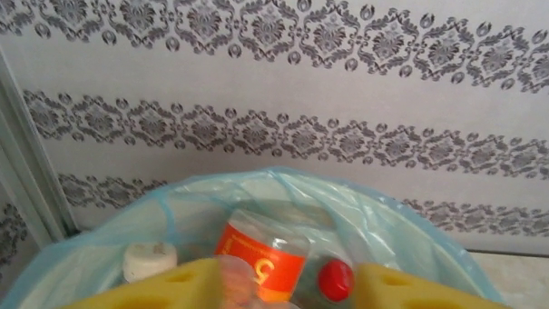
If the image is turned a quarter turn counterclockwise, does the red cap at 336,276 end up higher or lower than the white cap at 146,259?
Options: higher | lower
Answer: higher
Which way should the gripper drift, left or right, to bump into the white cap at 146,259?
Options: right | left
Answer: left
